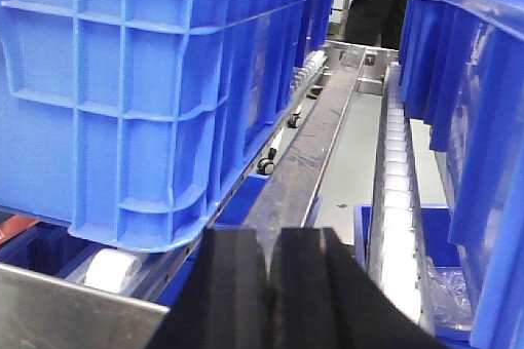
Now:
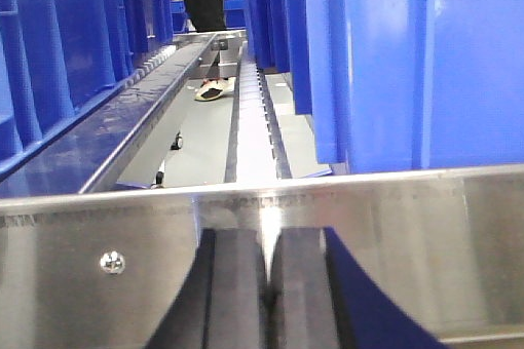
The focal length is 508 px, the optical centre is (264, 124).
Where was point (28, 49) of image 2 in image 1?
[225, 120]
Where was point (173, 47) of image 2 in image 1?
[321, 54]
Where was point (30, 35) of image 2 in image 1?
[229, 108]
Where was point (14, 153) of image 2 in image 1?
[199, 216]
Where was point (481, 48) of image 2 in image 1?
out of view
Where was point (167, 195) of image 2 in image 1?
hidden
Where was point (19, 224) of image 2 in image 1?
hidden
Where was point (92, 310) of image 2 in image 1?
out of view
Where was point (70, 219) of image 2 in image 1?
hidden
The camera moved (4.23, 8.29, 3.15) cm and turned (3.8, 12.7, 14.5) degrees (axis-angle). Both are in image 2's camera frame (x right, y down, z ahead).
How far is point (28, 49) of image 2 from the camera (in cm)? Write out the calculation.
In image 1: (225, 120)
Lens distortion: small
With the camera's turn undone = (225, 120) rotated by (-3.8, -12.7, -14.5) degrees = (113, 179)
Parallax in y = 179 - 49 = 130 px
Pixels from centre = 179 - 124 = 55 px
Depth = (focal length * move down - pixels from centre * move ahead) / parallax = (508 * 8.29 - 55 * 3.15) / 130 = (4211.32 - 173.25) / 130 = 4038.07 / 130 = 31.1 cm
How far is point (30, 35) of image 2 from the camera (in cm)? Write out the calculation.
In image 1: (229, 108)
Lens distortion: small
With the camera's turn undone = (229, 108) rotated by (-3.8, -12.7, -14.5) degrees = (115, 166)
Parallax in y = 166 - 35 = 131 px
Pixels from centre = 166 - 124 = 42 px
Depth = (focal length * move down - pixels from centre * move ahead) / parallax = (508 * 8.29 - 42 * 3.15) / 131 = (4211.32 - 132.3) / 131 = 4079.02 / 131 = 31.1 cm
